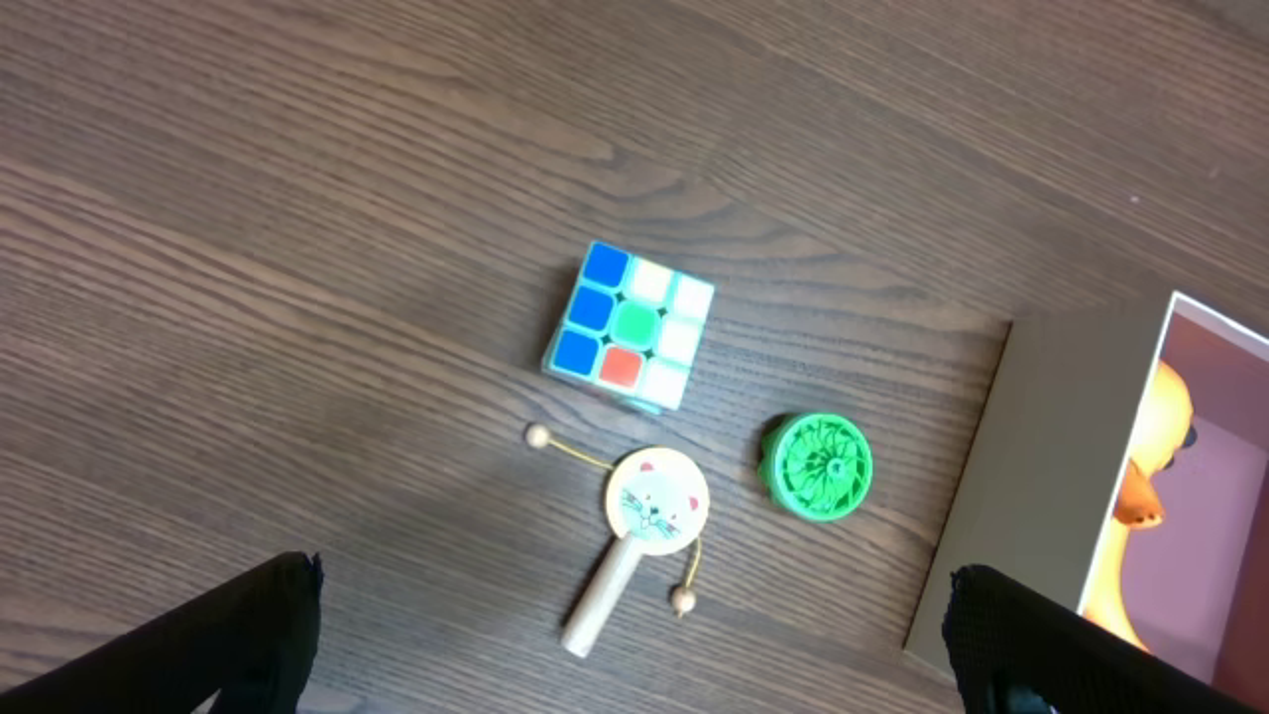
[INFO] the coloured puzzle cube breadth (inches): 2.2
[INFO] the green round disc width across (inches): 2.1
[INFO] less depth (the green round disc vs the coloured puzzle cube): coloured puzzle cube
